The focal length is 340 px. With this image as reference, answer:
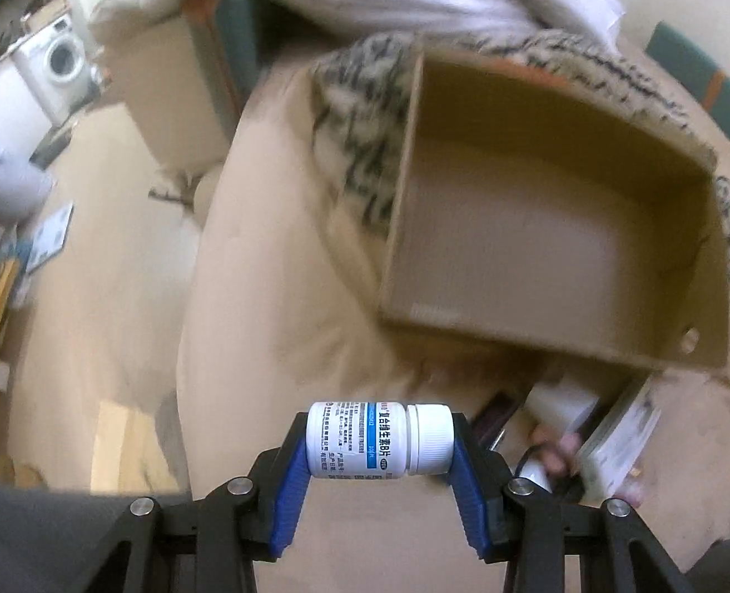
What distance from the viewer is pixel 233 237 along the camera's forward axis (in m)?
0.311

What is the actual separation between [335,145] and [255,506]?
317 millimetres

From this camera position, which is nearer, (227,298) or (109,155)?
(227,298)

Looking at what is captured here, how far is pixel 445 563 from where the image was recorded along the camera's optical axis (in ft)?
0.594

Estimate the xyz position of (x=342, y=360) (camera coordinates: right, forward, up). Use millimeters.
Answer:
(-17, 251, -47)

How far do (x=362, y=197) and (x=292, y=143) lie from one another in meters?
0.138

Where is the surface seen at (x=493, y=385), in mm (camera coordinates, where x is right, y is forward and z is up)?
(97, 240, -66)

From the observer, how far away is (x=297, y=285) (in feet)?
0.915

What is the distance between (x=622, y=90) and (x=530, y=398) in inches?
18.54

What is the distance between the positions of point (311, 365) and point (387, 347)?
5.8 cm

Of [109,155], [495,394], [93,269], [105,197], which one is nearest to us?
[495,394]

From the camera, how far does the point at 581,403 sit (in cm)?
20.3

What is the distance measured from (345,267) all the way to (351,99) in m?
0.173

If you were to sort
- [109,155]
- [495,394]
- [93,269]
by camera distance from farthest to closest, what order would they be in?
[109,155] > [93,269] > [495,394]

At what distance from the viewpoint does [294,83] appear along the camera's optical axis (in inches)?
17.00

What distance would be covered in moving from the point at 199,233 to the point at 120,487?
0.700 metres

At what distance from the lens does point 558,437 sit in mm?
203

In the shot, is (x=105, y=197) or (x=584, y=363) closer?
(x=584, y=363)

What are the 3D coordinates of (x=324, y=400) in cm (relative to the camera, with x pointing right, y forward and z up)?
(-3.0, 23.7, -7.4)

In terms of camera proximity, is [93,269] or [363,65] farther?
[93,269]

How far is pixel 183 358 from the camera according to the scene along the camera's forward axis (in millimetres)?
261

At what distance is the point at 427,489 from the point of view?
0.681 feet

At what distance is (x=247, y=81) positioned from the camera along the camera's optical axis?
1.420ft
